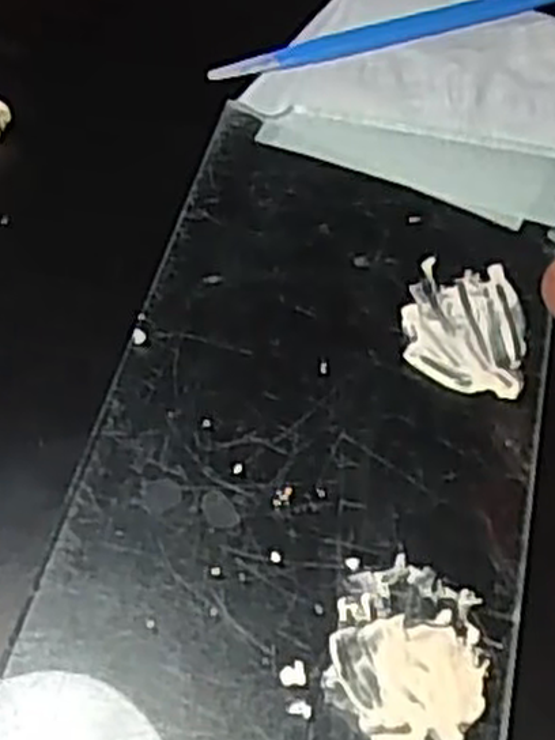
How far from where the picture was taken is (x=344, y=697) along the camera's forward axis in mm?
208

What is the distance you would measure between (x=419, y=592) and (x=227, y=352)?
0.246 feet

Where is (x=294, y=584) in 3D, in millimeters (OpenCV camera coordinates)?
(3, 46, 221)

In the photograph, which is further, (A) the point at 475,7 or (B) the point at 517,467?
(A) the point at 475,7

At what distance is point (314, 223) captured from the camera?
27.7cm

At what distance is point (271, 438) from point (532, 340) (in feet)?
0.231

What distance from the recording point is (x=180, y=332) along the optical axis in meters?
0.257

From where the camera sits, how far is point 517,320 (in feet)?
0.851

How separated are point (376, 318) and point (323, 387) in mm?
24

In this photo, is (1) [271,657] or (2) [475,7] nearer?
(1) [271,657]

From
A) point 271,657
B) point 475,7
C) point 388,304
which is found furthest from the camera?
point 475,7

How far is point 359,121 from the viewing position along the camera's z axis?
30.0 cm

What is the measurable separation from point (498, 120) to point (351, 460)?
0.124 meters

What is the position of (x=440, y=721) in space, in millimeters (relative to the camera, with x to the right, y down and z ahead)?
(32, 69, 206)

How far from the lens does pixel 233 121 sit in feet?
0.974

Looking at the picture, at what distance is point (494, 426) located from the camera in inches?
9.62

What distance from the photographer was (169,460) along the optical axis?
0.237m

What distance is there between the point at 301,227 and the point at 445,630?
114 mm

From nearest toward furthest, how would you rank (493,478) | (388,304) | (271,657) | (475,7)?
(271,657) → (493,478) → (388,304) → (475,7)

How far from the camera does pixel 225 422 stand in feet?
0.796

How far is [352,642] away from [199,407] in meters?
0.066

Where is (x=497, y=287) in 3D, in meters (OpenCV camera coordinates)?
(0.057, -0.021, 0.264)

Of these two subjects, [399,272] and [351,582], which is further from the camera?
[399,272]
